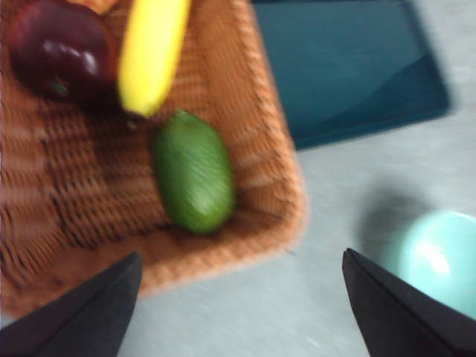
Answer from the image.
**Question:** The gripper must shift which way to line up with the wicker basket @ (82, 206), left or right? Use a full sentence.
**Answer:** Horizontally, the wicker basket @ (82, 206) is offset from the gripper to the left.

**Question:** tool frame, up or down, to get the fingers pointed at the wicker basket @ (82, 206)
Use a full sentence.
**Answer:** For pointing at the wicker basket @ (82, 206), the required vertical shift in the gripper's own frame is down.

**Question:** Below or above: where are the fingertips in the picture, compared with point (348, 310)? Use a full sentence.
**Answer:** In the picture, the fingertips are above point (348, 310).

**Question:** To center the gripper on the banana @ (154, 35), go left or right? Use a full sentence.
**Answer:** To line up with the banana @ (154, 35), the gripper must shift left.

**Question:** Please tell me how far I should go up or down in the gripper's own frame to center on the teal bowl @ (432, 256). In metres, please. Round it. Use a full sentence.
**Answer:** In the gripper frame, the vertical correction needed to align with the teal bowl @ (432, 256) is 0.12 m down.

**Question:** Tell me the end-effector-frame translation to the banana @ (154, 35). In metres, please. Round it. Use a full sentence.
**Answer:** The hand-frame displacement from the fingertips to the banana @ (154, 35) is 0.06 m left, 0.08 m up and 0.16 m forward.

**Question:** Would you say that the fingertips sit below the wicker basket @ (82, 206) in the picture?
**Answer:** Yes.

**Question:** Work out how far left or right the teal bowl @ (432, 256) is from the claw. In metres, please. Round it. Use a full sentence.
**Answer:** The TCP must translate sideways to align with the teal bowl @ (432, 256), by 0.19 m right.

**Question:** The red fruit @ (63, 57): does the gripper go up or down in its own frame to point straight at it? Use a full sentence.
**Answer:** In the tool frame, the vertical direction toward the red fruit @ (63, 57) is up.

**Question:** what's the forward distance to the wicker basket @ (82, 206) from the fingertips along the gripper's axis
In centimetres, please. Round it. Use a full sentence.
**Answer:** To be level with the wicker basket @ (82, 206), the gripper must still advance 12 cm.

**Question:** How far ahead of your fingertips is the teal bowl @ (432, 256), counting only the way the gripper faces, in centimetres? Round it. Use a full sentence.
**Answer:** Moving straight along its axis, the tool tip reaches the level of the teal bowl @ (432, 256) after 19 cm.

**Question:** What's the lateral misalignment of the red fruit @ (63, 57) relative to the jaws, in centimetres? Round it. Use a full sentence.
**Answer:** I need to move sideways to line up with the red fruit @ (63, 57), and the move is 11 cm left.

